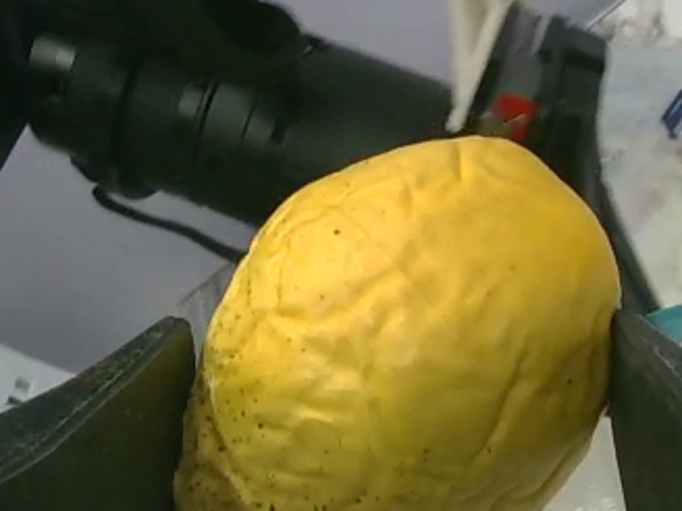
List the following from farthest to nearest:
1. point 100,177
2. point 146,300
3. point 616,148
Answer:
point 146,300, point 616,148, point 100,177

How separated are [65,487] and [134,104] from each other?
13.2cm

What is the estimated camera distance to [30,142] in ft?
2.295

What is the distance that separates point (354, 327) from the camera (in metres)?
0.113

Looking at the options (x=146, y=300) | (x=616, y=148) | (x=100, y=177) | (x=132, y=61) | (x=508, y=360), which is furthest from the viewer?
(x=146, y=300)

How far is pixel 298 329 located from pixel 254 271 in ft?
0.052

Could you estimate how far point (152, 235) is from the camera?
0.778 m

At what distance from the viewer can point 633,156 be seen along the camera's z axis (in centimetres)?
52.5

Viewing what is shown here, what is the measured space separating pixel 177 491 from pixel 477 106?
4.00 inches

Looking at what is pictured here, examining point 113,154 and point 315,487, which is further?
point 113,154

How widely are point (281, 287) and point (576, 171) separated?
9.9cm

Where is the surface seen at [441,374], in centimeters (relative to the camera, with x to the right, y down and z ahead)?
(1.4, 1.6, 11.1)

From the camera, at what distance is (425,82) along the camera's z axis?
21.2 centimetres

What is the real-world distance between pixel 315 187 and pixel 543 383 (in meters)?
0.047

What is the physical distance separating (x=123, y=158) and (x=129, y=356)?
106mm

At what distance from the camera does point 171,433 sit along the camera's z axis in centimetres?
13.0

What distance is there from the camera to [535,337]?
116 mm

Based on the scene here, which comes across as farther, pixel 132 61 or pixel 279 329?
pixel 132 61

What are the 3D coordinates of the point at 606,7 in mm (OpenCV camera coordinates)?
(228, -215, 676)

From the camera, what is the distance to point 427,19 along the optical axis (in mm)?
694

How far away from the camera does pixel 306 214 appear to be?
12.7 centimetres

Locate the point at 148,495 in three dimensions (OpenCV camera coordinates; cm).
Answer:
(-2.7, 3.4, 12.0)

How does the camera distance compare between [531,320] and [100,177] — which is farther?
[100,177]
